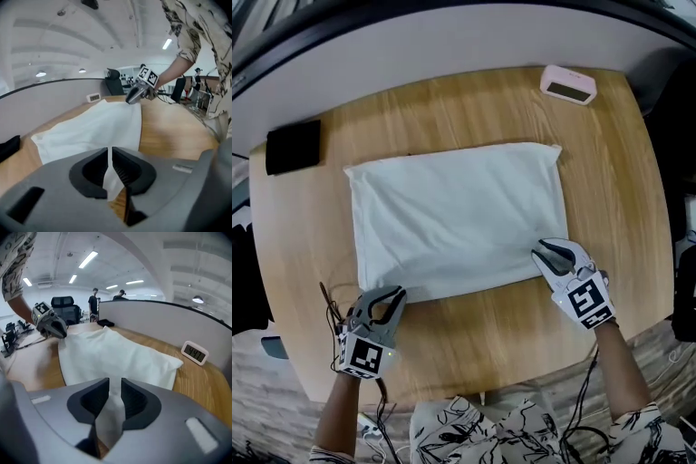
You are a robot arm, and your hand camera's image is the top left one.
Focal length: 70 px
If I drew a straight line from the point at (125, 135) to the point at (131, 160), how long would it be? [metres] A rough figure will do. It comes to 0.12 metres.
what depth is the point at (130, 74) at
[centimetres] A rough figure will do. 563 centimetres from the camera.
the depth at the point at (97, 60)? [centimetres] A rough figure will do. 456 centimetres, roughly.
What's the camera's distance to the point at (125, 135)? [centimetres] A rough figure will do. The camera is 19 centimetres from the point at (125, 135).
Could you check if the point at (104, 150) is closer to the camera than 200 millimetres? Yes
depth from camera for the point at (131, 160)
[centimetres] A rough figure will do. 7 centimetres or so.
